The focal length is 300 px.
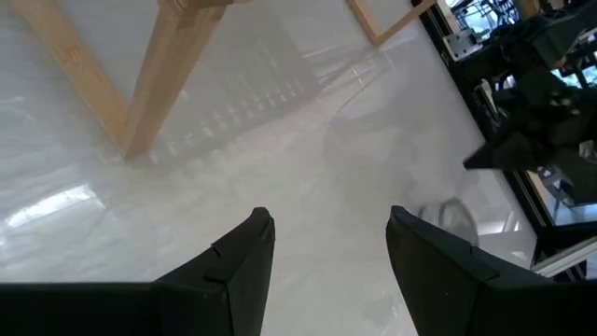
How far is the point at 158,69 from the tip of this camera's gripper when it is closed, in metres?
0.095

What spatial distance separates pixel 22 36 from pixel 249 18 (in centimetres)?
19.5

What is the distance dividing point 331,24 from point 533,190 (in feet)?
1.752

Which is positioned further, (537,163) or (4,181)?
(537,163)

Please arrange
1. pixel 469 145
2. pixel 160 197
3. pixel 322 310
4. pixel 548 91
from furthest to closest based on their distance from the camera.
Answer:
1. pixel 469 145
2. pixel 548 91
3. pixel 322 310
4. pixel 160 197

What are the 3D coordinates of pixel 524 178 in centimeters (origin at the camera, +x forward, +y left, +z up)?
(61.0, -45.6, -1.6)

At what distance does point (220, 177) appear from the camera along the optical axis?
9.92 inches

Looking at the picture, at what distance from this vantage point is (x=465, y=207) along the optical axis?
475mm

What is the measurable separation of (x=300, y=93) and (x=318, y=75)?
4.5 centimetres

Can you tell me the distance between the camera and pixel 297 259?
0.272 m

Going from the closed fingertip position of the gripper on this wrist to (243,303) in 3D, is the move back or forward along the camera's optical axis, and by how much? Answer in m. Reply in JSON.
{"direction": "back", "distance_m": 0.040}

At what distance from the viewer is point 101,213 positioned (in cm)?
19.6

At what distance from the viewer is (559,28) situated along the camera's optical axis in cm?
45.1

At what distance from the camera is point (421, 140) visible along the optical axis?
45.6 cm

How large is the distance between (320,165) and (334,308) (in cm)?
14.0

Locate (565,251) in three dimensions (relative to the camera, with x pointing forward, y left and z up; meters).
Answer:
(0.545, -0.483, -0.147)

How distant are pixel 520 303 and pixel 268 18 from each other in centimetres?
35.9

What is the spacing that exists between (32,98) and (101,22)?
81 mm

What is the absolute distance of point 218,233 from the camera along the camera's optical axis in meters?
0.237

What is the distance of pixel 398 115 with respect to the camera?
44.1cm

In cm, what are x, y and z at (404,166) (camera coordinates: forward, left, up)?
(41.1, -14.0, 0.6)

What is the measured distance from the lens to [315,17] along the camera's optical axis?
1.290ft

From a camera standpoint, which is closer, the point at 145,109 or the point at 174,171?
the point at 145,109

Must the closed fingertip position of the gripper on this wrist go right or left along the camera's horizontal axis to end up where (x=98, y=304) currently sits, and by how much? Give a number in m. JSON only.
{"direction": "left", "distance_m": 0.034}

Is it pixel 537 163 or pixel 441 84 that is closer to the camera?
pixel 537 163

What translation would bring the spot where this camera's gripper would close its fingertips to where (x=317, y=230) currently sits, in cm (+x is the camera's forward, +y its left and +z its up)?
(18.5, -0.6, -3.9)

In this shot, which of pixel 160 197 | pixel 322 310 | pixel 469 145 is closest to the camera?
pixel 160 197
